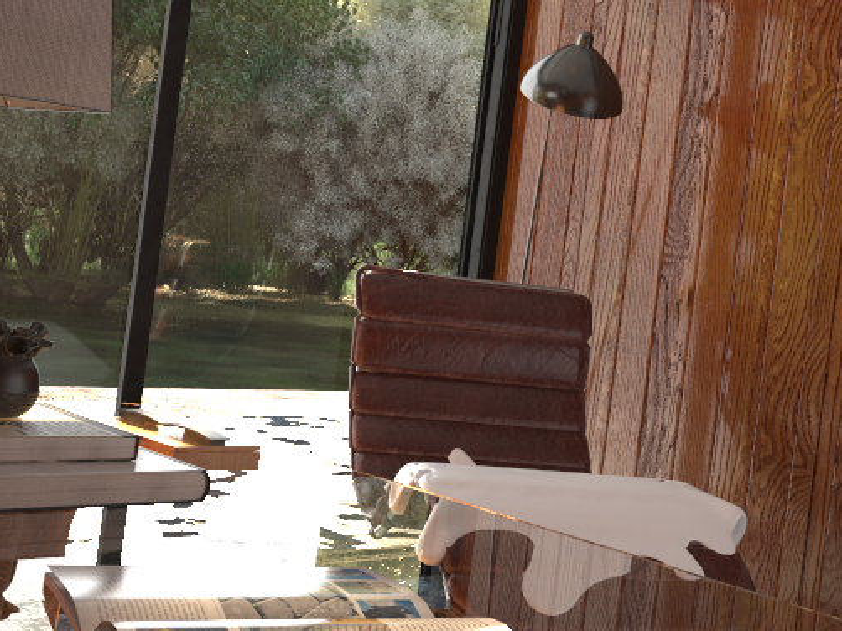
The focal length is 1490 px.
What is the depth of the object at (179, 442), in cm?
204.3
